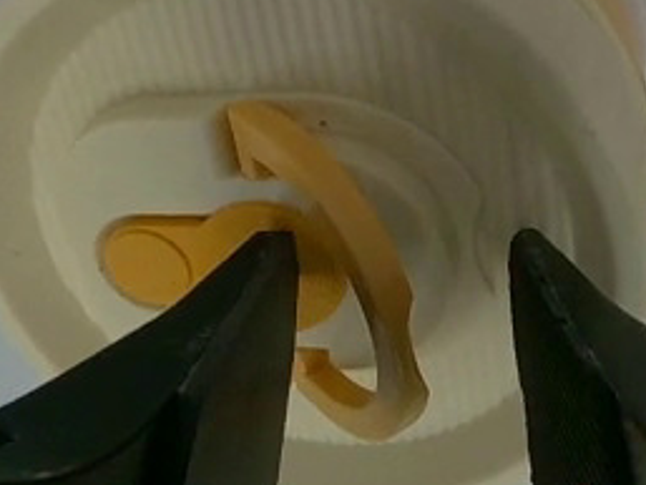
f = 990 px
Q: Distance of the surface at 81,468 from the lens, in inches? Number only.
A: 2.4
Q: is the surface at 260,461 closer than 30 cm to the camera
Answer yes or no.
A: Yes.
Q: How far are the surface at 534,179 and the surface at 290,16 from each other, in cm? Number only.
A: 4.0
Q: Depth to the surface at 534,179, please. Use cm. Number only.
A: 13.2
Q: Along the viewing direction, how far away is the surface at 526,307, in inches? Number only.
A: 4.8
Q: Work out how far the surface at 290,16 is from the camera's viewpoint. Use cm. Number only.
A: 12.8
